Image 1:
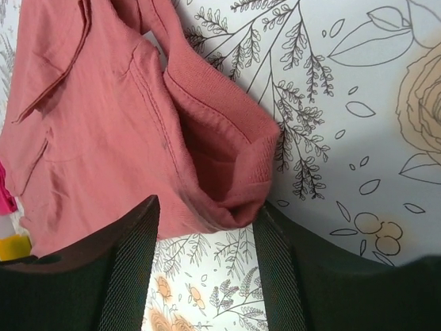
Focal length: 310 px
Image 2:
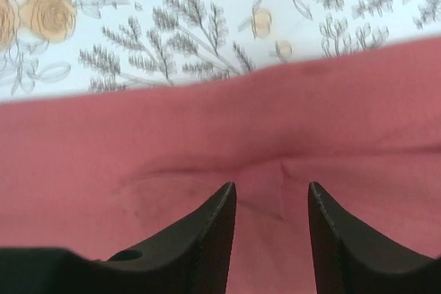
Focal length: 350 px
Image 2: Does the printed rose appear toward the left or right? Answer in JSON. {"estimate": "left"}
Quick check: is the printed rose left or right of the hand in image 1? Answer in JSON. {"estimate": "right"}
